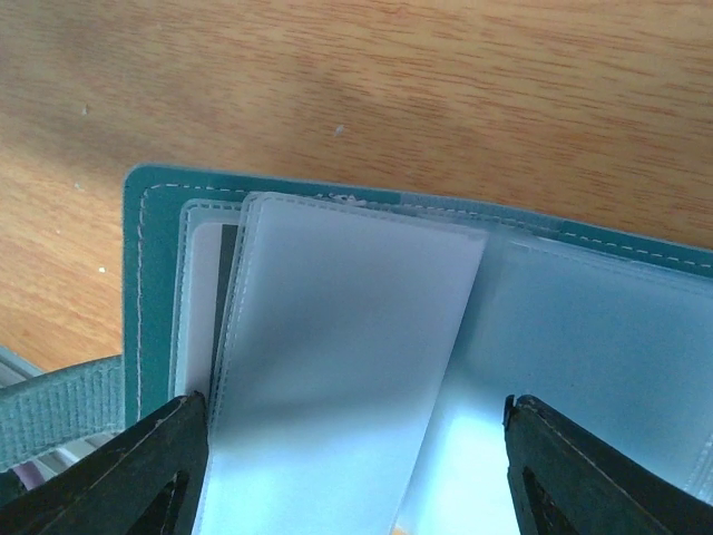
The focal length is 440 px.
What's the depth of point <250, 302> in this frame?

88mm.

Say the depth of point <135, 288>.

87mm.

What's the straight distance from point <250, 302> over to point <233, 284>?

5mm.

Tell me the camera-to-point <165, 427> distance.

77mm.

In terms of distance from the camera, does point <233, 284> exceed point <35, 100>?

Nope.

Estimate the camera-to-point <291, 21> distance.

123mm.

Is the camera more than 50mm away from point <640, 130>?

Yep.

